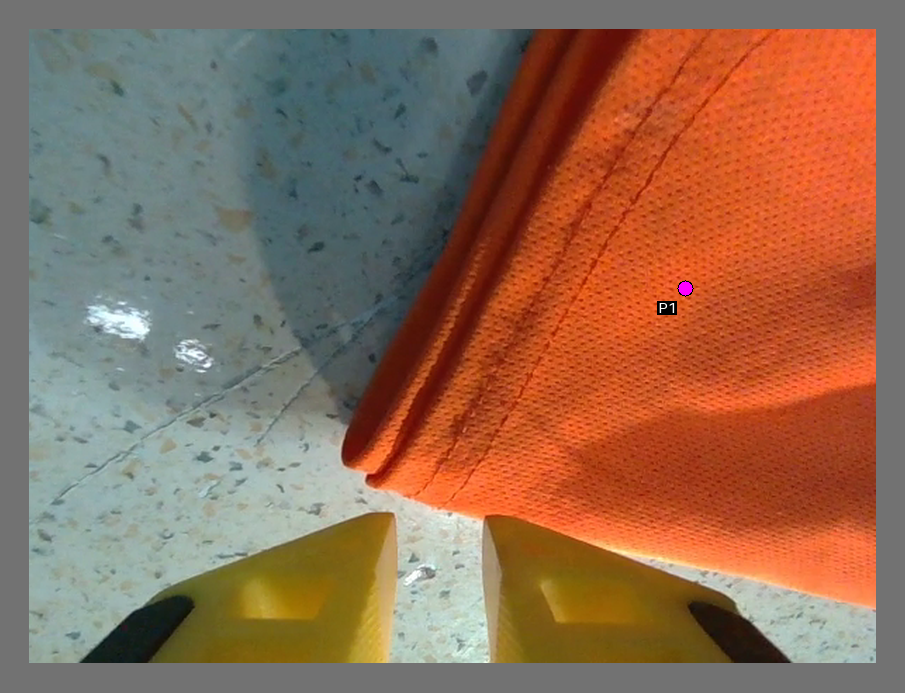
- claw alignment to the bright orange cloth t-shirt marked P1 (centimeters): 4.4 right; 3.7 up
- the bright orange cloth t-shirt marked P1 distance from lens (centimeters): 9.8
